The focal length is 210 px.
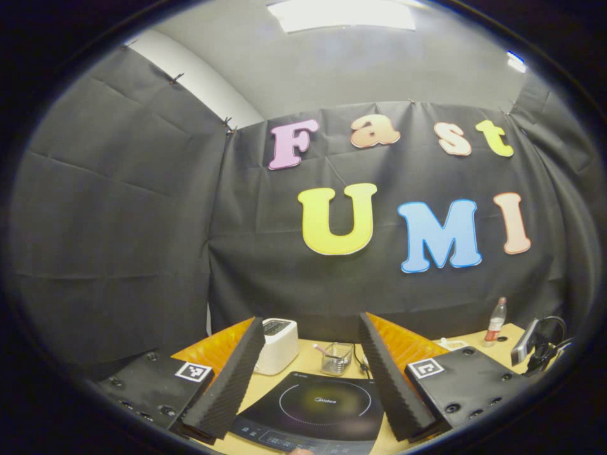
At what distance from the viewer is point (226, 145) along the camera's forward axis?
123.5cm

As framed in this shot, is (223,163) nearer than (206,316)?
No

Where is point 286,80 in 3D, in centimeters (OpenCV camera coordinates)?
(-21.5, -200.3, 181.7)

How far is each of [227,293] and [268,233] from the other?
420mm

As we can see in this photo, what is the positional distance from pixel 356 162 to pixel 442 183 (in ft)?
1.43

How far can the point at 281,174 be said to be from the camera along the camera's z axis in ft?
3.37

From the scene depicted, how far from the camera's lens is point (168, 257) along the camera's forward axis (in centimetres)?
75.2

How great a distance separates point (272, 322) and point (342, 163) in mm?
862

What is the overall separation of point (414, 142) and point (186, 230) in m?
1.25

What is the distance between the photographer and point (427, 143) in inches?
31.77

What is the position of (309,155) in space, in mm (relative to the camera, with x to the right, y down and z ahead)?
(31, -435, 1008)

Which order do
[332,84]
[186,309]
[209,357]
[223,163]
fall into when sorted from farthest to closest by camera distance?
1. [332,84]
2. [223,163]
3. [186,309]
4. [209,357]

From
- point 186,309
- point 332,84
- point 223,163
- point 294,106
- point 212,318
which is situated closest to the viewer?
point 186,309

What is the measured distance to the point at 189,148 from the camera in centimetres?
93.9

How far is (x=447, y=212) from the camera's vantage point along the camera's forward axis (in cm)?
71.2

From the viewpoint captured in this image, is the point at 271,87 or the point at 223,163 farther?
the point at 271,87

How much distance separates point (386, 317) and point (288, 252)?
534mm

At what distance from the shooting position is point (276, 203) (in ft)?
3.24

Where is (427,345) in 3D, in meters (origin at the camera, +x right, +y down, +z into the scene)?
(0.071, 0.077, 0.080)

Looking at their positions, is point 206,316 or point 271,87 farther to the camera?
point 271,87

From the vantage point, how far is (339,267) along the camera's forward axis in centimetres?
81.3

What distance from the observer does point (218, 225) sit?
1.06 metres

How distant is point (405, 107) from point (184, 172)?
1327 millimetres
